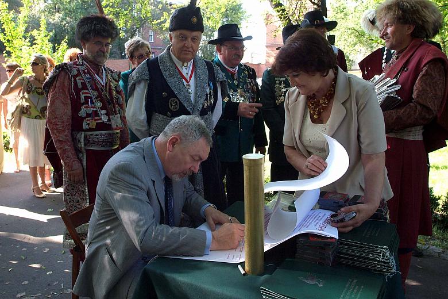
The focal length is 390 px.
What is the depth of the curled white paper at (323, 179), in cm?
138.0
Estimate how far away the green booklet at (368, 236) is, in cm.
149.2
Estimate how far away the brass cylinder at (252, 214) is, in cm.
124.4
